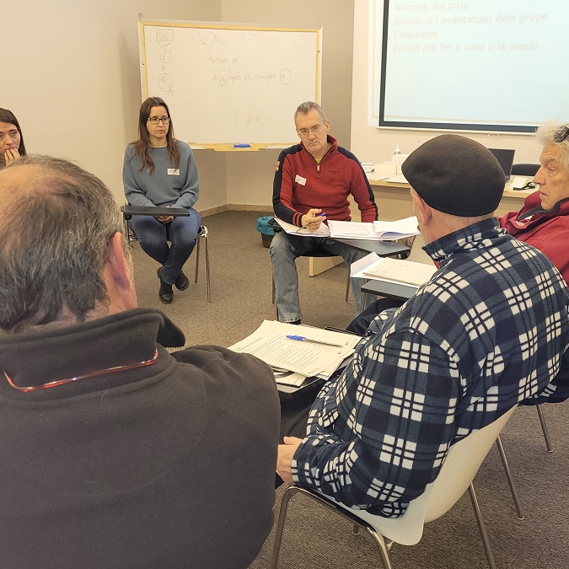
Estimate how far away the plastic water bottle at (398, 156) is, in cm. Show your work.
Opposite edges: (398, 143), (398, 168)
Physical size across the line of sight ≈ 18.2 cm
Apparent size = 168 − 143 = 25 px
Focal length ≈ 570 px
Depth = focal length × physical size ÷ apparent size = 570 × 18.2 ÷ 25 = 415.0 cm
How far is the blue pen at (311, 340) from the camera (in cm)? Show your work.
Opposite edges: (286, 336), (342, 346)
Physical size across the line of sight ≈ 15.1 cm
Apparent size = √((342 − 286)² + (346 − 336)²) = 57 px
Depth = focal length × physical size ÷ apparent size = 570 × 15.1 ÷ 57 = 151.0 cm
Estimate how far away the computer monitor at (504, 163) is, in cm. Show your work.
Opposite edges: (490, 148), (508, 180)
Physical size across the line of sight ≈ 24.0 cm
Apparent size = √((508 − 490)² + (180 − 148)²) = 37 px
Depth = focal length × physical size ÷ apparent size = 570 × 24.0 ÷ 37 = 369.7 cm
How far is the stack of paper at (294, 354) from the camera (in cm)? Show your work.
Opposite edges: (229, 347), (341, 363)
Physical size across the line of sight ≈ 28.7 cm
Apparent size = √((341 − 229)² + (363 − 347)²) = 113 px
Depth = focal length × physical size ÷ apparent size = 570 × 28.7 ÷ 113 = 144.8 cm
